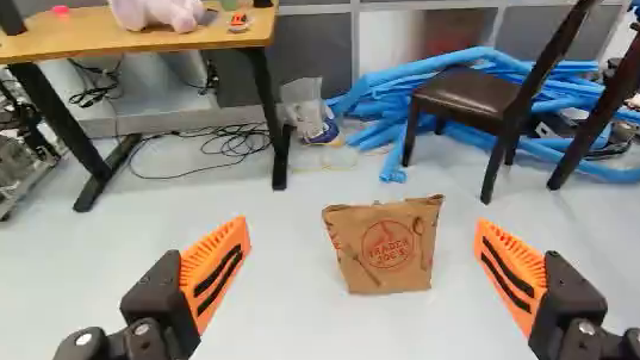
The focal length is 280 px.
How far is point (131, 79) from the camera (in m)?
1.532
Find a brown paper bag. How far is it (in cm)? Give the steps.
Position in the image: (385, 248)
Edges: (335, 252), (434, 242)
Size in pixels = sqrt((434 - 335)**2 + (252 - 242)**2) = 100 px
Physical size ~ 33.2 cm
Distance = focal length * physical size / size in pixels = 280 * 33.2 / 100 = 93.0 cm
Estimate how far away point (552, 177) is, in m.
1.375
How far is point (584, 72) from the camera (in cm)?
177.3
